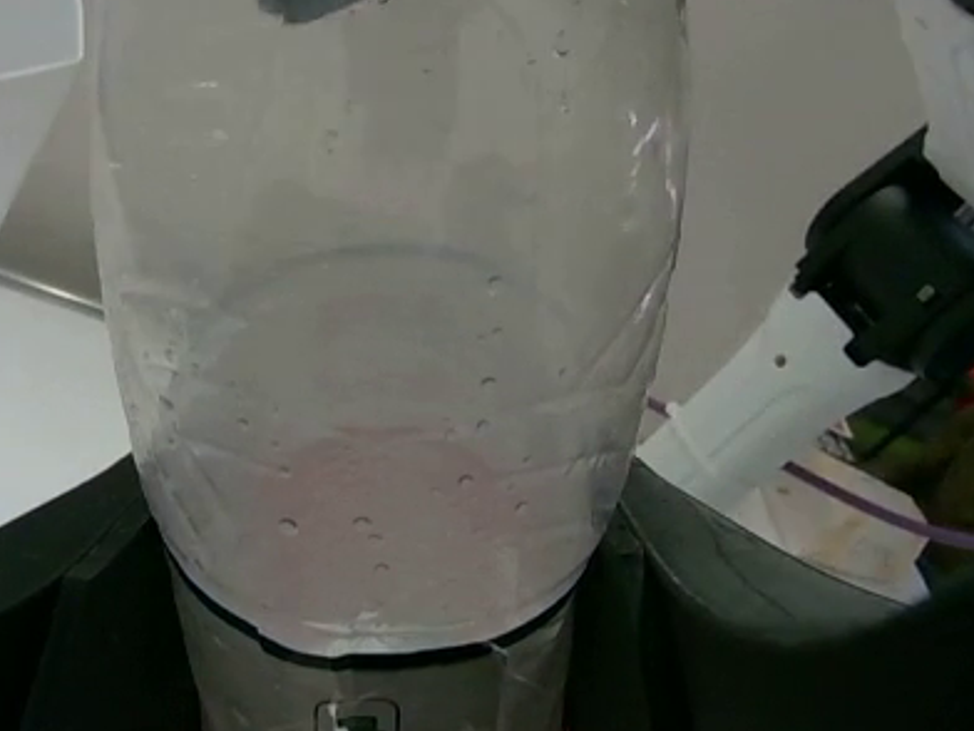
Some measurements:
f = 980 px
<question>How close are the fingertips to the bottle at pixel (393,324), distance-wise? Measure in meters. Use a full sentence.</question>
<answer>Measured at the fingertips, my distance to the bottle at pixel (393,324) is 0.074 metres.</answer>
